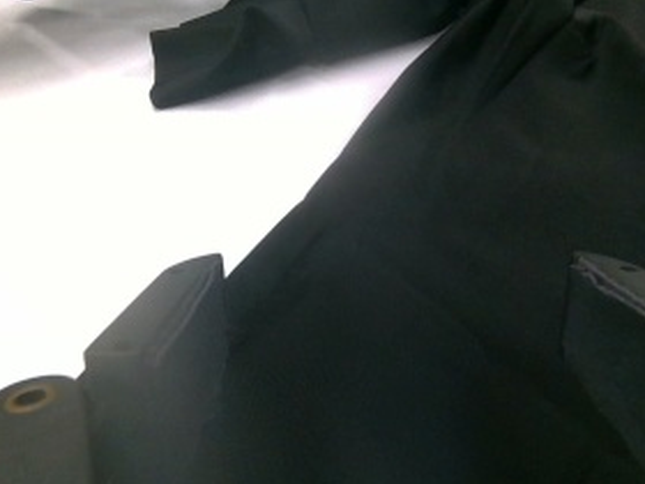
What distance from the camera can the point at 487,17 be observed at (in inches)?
7.24

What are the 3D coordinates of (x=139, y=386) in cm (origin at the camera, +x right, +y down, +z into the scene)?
(-2.4, 1.9, 6.6)

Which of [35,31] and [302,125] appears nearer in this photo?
[302,125]

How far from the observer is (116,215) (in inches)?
7.48

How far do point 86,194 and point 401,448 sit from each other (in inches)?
5.97

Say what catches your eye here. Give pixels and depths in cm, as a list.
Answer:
- shorts [554,150]: 17.0 cm

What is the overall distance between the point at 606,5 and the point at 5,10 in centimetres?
32.4

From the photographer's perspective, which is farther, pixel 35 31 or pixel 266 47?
pixel 35 31

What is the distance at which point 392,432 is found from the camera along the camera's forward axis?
12.6 centimetres

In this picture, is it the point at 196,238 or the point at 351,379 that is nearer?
the point at 351,379

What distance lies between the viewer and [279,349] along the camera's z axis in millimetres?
142

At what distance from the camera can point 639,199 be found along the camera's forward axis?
6.10 inches

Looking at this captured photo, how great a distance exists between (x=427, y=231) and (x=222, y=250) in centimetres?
6.9

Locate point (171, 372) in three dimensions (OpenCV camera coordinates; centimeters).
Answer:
(-2.1, 1.9, 7.2)

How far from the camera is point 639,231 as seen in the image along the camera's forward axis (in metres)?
0.15

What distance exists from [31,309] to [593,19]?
231 mm

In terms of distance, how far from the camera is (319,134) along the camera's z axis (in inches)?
7.93

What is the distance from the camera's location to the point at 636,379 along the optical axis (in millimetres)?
73
